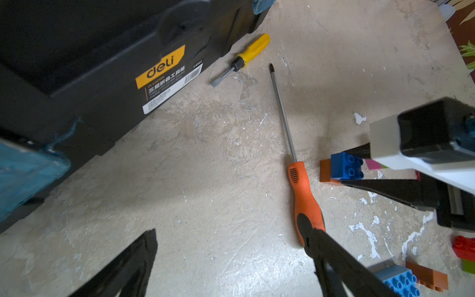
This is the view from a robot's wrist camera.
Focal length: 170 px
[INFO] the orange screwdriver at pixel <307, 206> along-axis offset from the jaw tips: 8.7 centimetres
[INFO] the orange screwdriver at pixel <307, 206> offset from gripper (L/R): Right 8.7 centimetres
